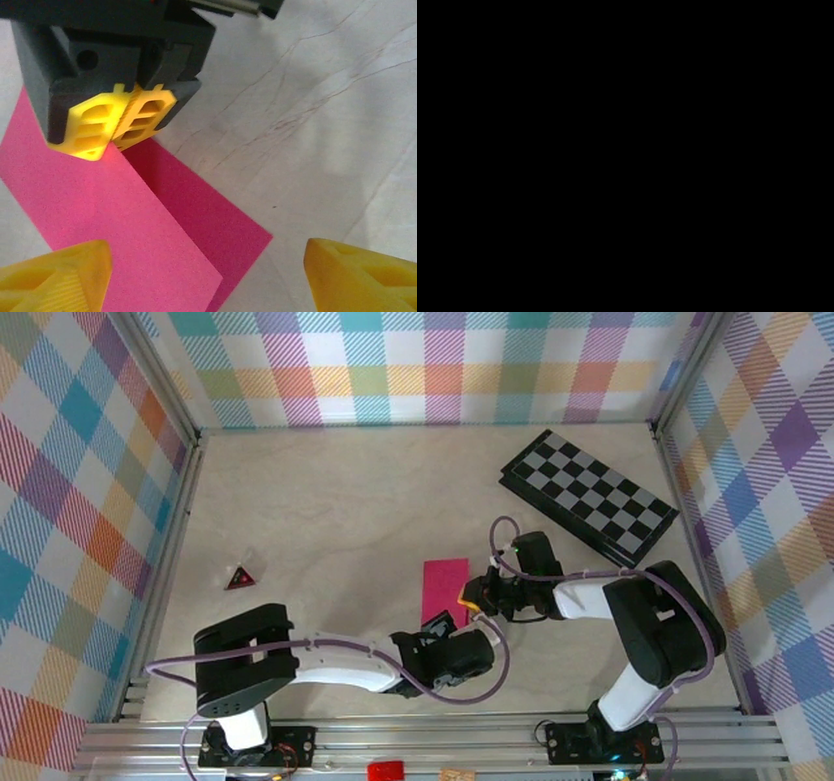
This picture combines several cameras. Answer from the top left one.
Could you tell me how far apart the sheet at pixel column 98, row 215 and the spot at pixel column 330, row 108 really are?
13.0 cm.
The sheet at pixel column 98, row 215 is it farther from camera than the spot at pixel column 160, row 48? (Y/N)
Y.
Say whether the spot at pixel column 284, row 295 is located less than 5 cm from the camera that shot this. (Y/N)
N.
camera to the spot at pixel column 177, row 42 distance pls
7.7 cm.
